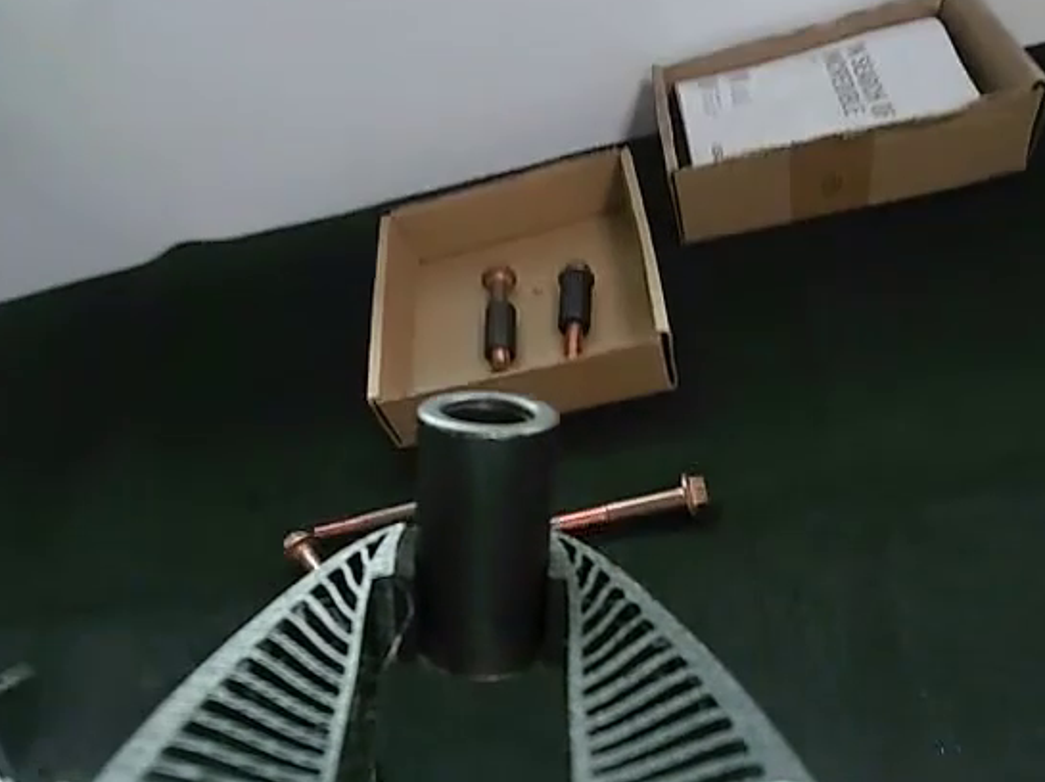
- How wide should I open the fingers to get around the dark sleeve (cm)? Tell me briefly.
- About 1.9 cm, judging by the image.
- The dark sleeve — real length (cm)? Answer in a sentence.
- I'd guess 4.2 cm.
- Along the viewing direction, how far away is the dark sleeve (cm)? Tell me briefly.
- 12.0 cm, roughly.
